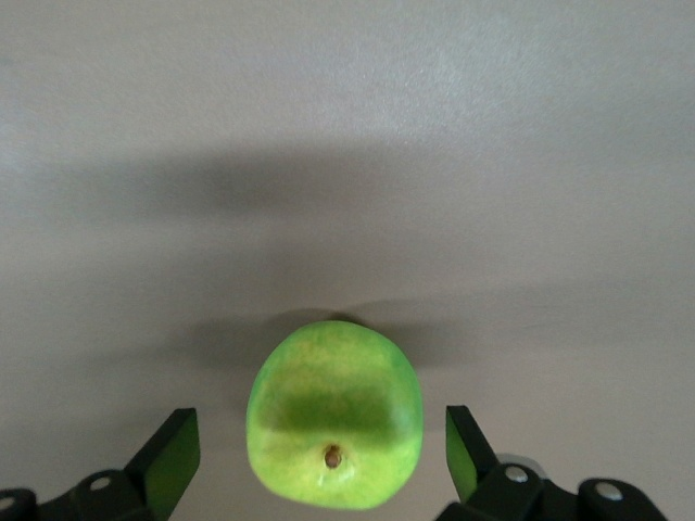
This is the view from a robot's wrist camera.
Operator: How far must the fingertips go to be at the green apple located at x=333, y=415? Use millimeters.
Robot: 6 millimeters
